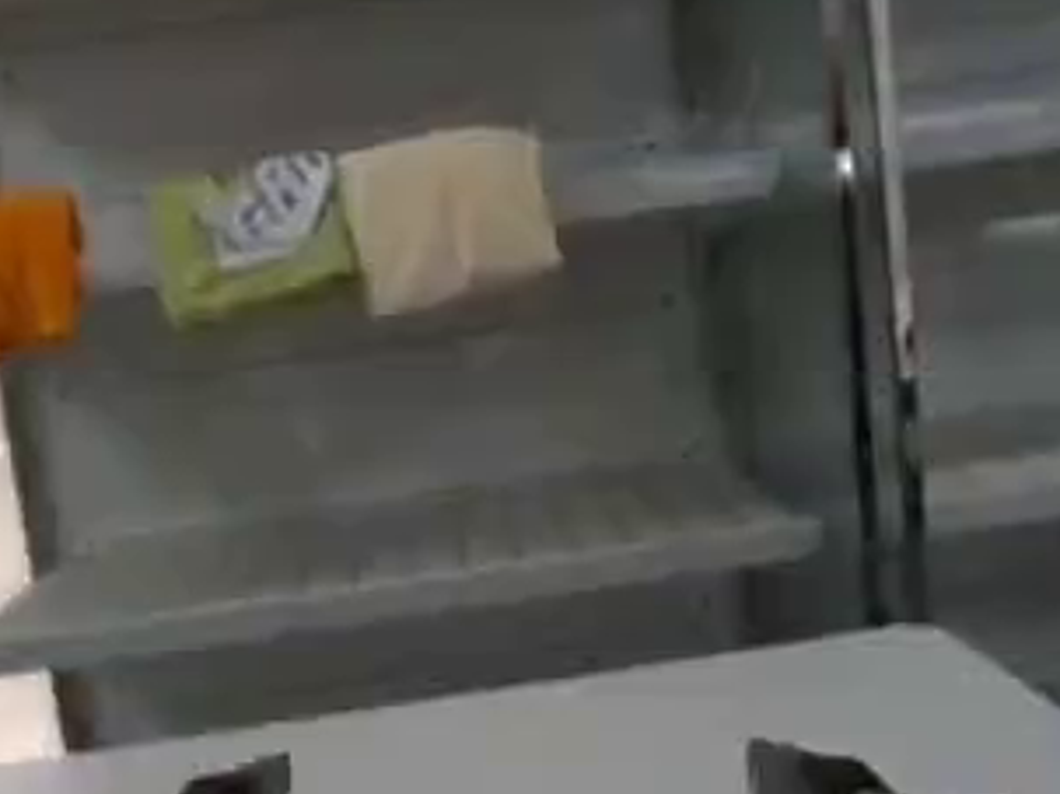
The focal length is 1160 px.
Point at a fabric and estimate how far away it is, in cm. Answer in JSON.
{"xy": [442, 190], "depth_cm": 111.0}
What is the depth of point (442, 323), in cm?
150.0
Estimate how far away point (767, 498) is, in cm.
130.2
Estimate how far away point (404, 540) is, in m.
1.33
